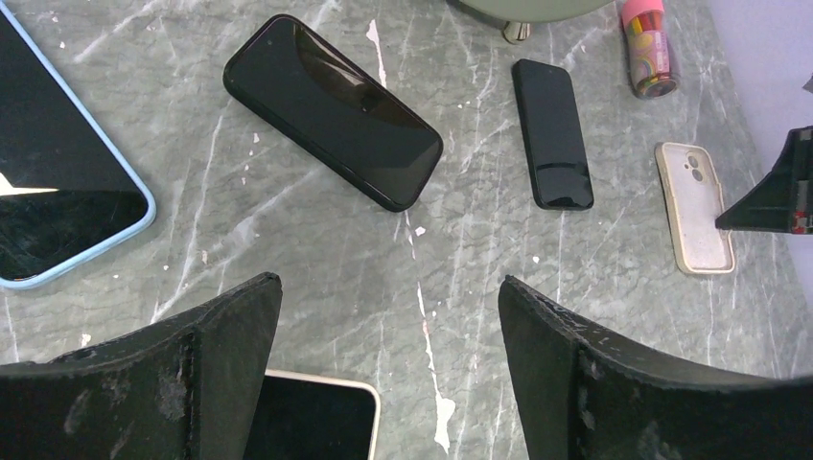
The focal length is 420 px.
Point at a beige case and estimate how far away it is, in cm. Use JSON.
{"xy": [704, 251], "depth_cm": 45.8}
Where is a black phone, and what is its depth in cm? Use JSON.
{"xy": [291, 79], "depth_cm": 27.3}
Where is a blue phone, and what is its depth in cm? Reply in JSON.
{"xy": [77, 201], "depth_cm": 20.4}
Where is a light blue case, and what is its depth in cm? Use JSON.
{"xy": [29, 283], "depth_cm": 18.9}
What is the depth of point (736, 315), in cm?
47.3
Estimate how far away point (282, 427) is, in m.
0.22
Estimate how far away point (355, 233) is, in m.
0.28
